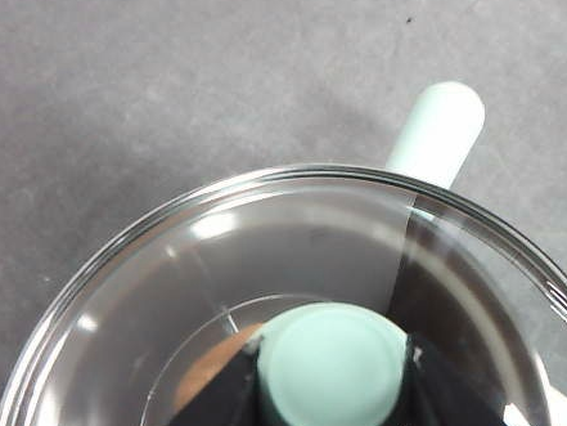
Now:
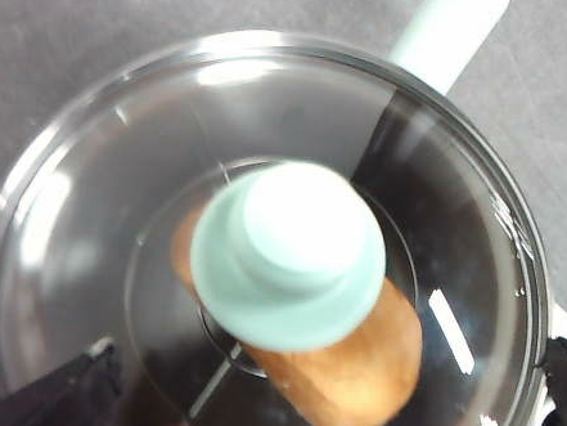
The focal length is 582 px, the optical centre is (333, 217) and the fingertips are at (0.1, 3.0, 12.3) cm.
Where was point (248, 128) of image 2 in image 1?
[259, 264]
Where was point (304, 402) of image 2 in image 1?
out of view
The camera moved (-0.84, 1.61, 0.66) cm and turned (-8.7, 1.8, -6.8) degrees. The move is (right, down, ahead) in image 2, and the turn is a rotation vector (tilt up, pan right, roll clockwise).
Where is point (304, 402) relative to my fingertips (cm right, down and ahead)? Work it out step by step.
In image 1: out of view, so can't triangulate
Depth ≈ 17.1 cm
Right of the camera = (x − centre x) × depth / focal length = (304 − 333) × 17.1 / 582 = -0.9 cm
Down from the camera = (y − centre y) × depth / focal length = (402 − 217) × 17.1 / 582 = 5.4 cm
From the fingertips = (right, down, depth) − fingertips = (-0.9, 5.4, 17.1) − (0.1, 3.0, 12.3) = (-1.0, 2.4, 4.8) cm
Would the fingertips close on that exact spot? no
